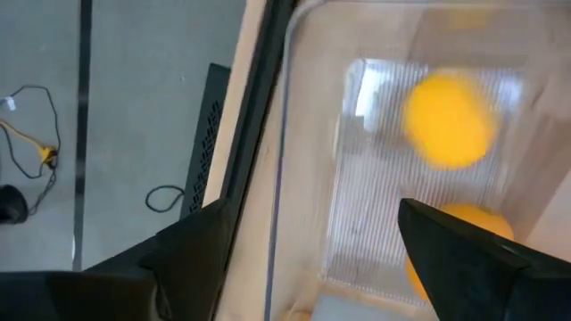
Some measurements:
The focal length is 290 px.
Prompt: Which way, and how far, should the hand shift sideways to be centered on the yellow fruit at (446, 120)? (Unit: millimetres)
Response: 88 mm right

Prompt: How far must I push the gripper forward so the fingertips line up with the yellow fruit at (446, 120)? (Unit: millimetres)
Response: 80 mm

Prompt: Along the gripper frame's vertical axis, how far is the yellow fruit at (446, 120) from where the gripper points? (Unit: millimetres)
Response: 20 mm up

